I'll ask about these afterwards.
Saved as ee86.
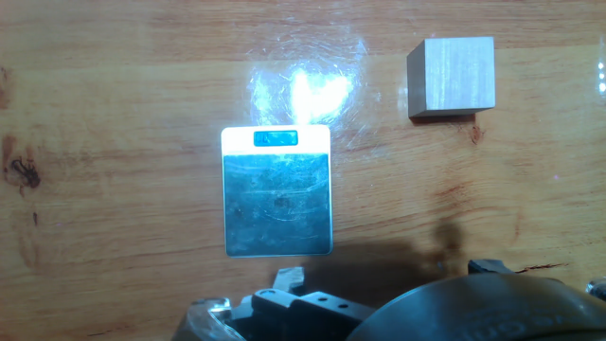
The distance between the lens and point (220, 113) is 42.3 cm.
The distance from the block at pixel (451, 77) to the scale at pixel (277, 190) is 18.6 cm.
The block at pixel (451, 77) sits 36.5 cm from the camera.
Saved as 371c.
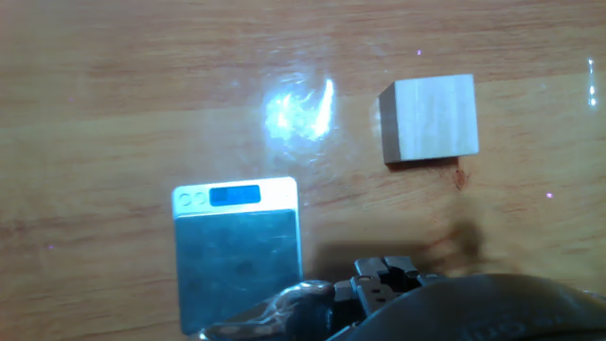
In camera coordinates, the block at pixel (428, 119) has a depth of 30.6 cm.
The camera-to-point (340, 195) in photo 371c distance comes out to 36.4 cm.
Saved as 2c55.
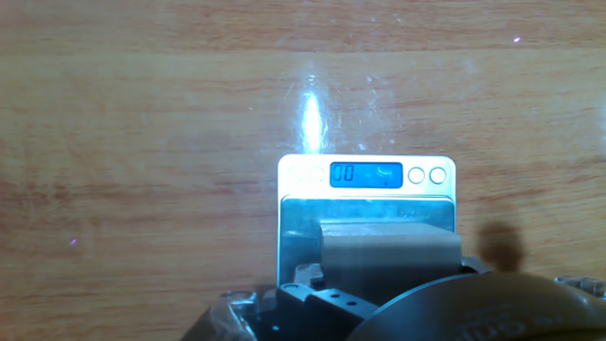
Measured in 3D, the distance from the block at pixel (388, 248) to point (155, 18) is 20.9 cm.
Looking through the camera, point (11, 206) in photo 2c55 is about 26.8 cm away.
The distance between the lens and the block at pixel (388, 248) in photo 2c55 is 16.7 cm.
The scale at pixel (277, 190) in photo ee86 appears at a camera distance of 41.3 cm.
